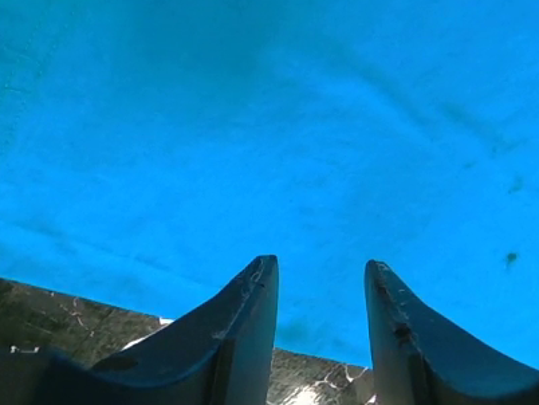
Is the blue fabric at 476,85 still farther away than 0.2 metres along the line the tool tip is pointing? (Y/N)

N

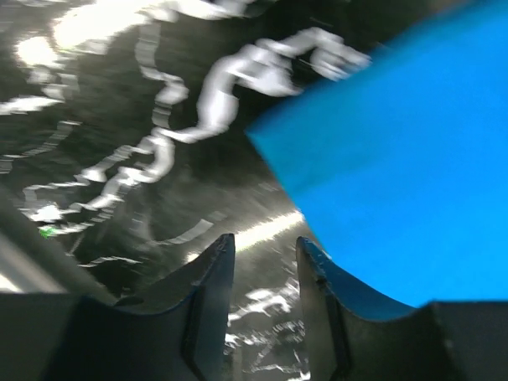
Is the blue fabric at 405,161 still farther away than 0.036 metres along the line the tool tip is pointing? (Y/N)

Y

